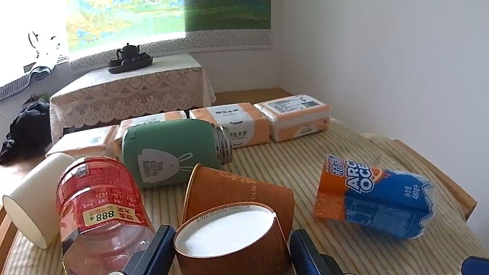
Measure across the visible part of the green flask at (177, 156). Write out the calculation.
Actual span ≈ 7.3 cm
Edge pixels: (172, 120), (181, 183)
Apparent span = sqrt((181 - 172)^2 + (183 - 120)^2) = 64 px
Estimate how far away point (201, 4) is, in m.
1.337
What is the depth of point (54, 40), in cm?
118.7
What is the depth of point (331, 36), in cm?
108.8
